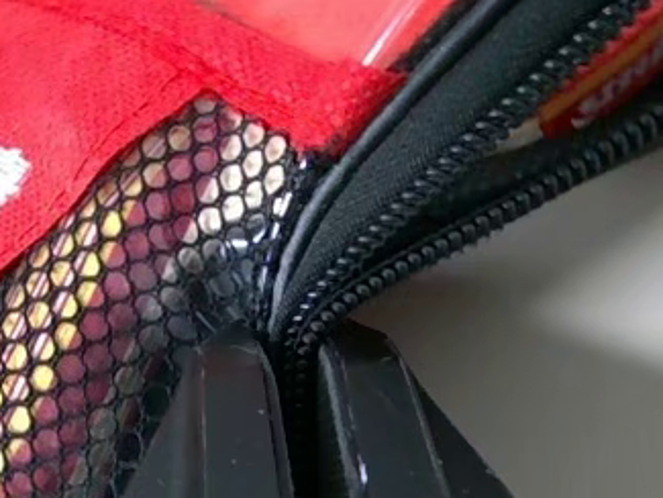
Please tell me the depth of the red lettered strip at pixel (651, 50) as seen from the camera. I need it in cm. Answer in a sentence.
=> From the viewpoint of this photo, the red lettered strip at pixel (651, 50) is 8.8 cm away.
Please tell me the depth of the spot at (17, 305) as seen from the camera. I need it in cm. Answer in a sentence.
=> From the viewpoint of this photo, the spot at (17, 305) is 10.5 cm away.
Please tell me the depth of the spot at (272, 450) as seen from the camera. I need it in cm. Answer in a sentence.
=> From the viewpoint of this photo, the spot at (272, 450) is 6.9 cm away.
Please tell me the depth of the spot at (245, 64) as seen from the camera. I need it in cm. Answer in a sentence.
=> From the viewpoint of this photo, the spot at (245, 64) is 10.0 cm away.
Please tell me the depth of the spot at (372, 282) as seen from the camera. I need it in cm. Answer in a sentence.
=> From the viewpoint of this photo, the spot at (372, 282) is 9.0 cm away.
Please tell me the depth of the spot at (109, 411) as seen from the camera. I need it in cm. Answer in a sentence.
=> From the viewpoint of this photo, the spot at (109, 411) is 9.6 cm away.
